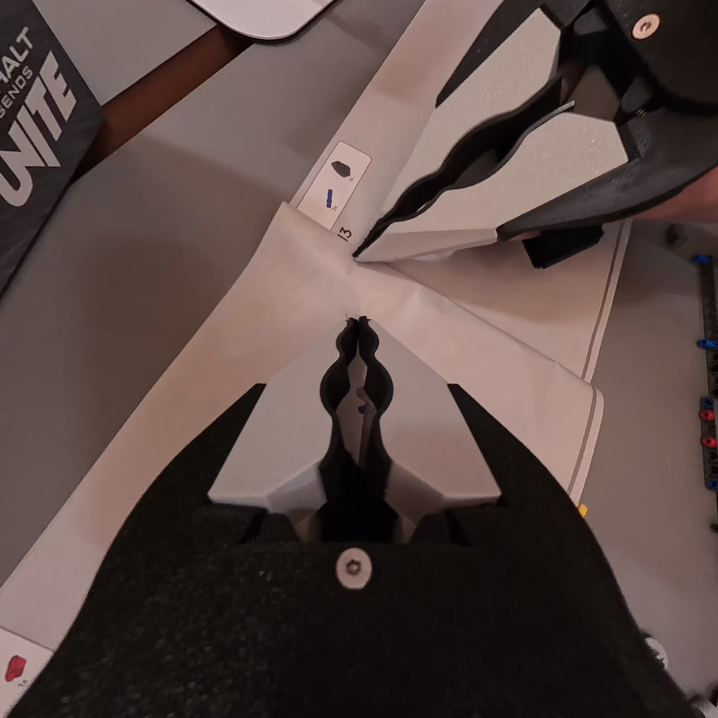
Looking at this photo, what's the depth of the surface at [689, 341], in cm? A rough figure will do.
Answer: 20 centimeters from the camera.
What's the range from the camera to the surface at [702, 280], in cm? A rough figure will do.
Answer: Somewhere near 21 centimeters.
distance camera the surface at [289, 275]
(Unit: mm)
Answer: Approximately 140 millimeters.
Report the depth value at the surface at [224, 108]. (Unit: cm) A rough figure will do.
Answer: Approximately 16 centimeters.
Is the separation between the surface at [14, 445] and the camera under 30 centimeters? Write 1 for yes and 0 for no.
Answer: 1
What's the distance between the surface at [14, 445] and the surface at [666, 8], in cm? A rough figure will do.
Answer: I get 26 centimeters.
